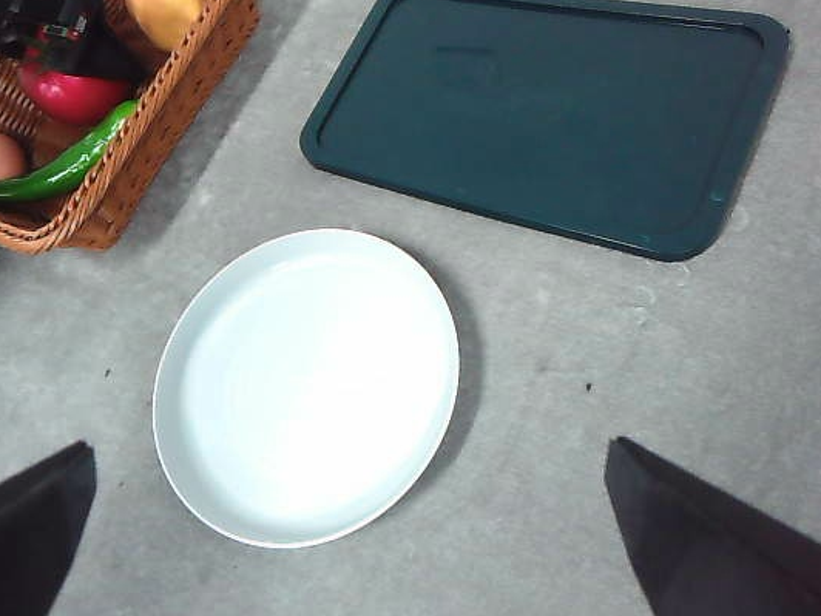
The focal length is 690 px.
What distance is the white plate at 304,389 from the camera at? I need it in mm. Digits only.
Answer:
405
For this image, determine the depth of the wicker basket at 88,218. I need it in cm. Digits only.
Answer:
46.4
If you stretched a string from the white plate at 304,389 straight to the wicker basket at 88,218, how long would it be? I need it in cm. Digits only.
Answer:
19.1
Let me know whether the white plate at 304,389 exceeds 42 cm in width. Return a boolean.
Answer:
False
